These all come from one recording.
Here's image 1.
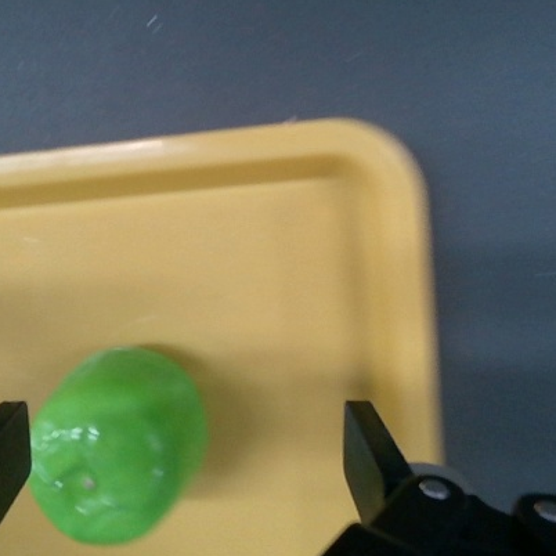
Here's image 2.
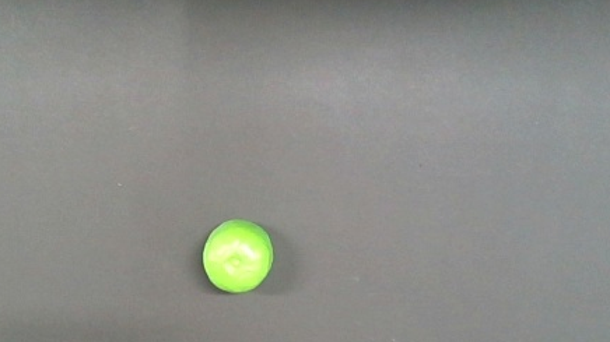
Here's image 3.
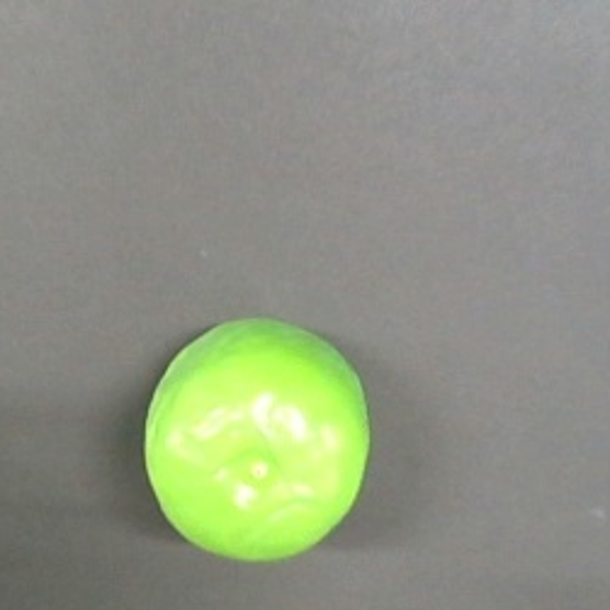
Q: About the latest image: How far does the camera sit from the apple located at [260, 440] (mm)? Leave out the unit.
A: 292
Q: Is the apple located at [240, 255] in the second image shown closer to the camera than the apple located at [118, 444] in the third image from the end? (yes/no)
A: No
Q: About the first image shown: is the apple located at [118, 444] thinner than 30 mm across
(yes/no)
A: No
